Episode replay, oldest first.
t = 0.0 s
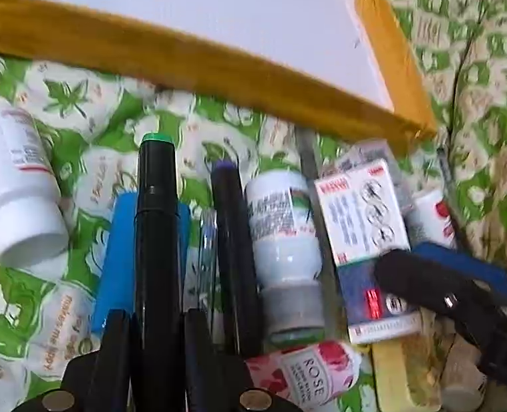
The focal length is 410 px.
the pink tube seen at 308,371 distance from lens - 16.2 centimetres
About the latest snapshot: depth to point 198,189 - 20.4 centimetres
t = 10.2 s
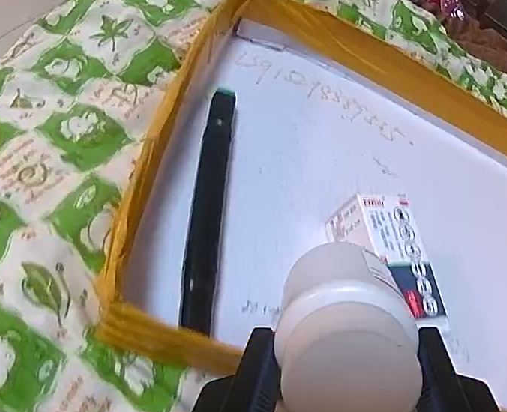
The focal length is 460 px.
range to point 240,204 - 23.7 centimetres
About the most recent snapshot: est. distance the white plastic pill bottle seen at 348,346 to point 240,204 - 14.9 centimetres
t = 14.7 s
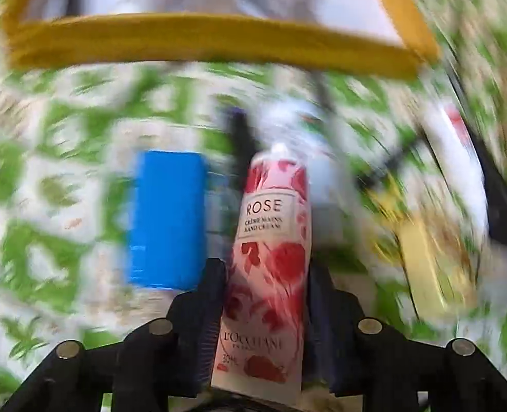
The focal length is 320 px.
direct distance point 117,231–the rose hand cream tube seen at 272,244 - 7.3 centimetres
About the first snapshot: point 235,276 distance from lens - 18.1 centimetres
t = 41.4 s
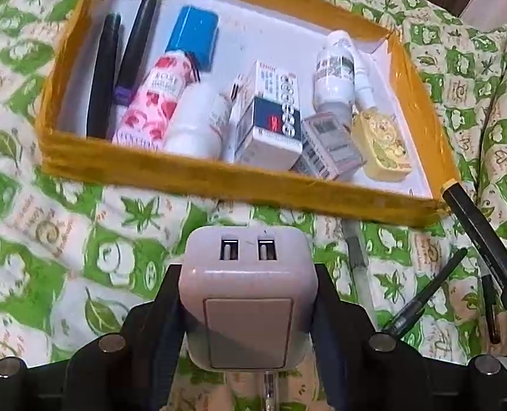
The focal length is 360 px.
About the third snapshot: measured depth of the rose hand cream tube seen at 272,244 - 11.5 centimetres
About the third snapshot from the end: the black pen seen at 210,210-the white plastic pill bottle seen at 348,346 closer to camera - the white plastic pill bottle
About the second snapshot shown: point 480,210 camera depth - 31.0 centimetres
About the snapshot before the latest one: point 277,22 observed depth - 15.8 centimetres
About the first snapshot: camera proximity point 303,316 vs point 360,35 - point 303,316
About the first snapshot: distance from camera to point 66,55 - 18.0 centimetres
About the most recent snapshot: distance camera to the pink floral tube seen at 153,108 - 21.9 centimetres
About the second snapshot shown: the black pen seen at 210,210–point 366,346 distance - 13.4 centimetres
